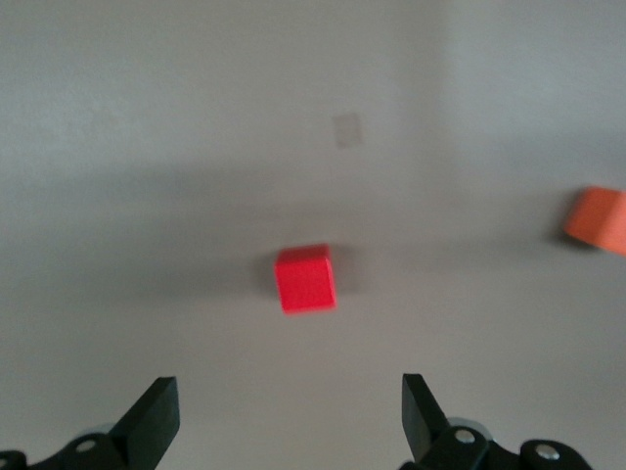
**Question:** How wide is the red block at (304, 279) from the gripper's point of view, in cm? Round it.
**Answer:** 5 centimetres

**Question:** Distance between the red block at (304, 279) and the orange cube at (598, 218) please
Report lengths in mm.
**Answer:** 267 millimetres

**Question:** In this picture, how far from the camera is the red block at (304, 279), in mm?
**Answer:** 330 millimetres

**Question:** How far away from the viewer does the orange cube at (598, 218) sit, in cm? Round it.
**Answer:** 33 centimetres

